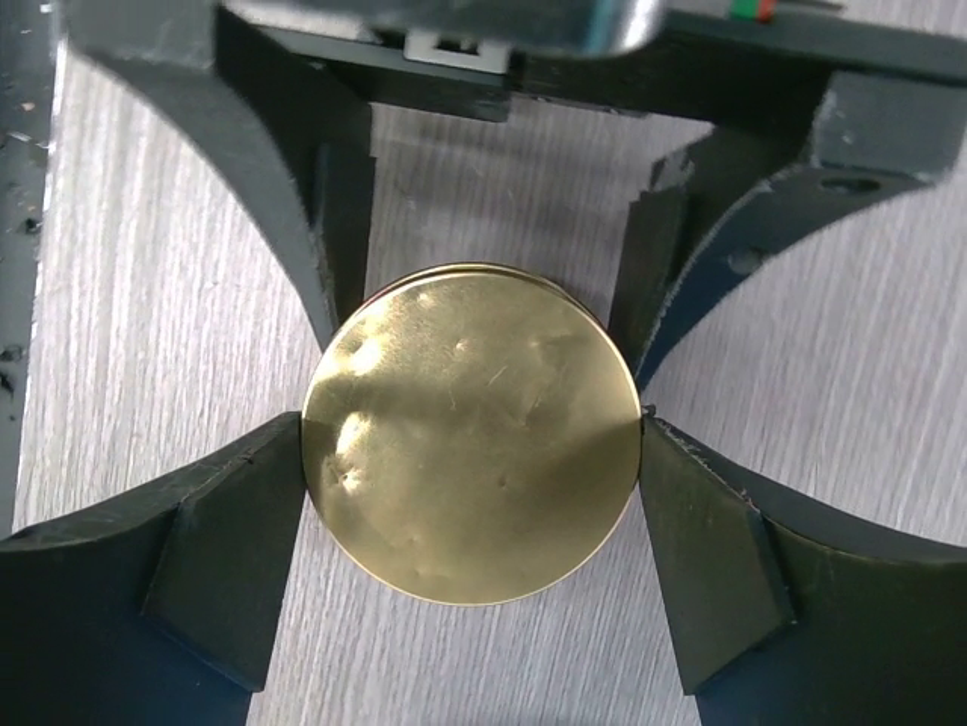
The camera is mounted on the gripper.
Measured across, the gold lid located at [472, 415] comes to 0.080 m.
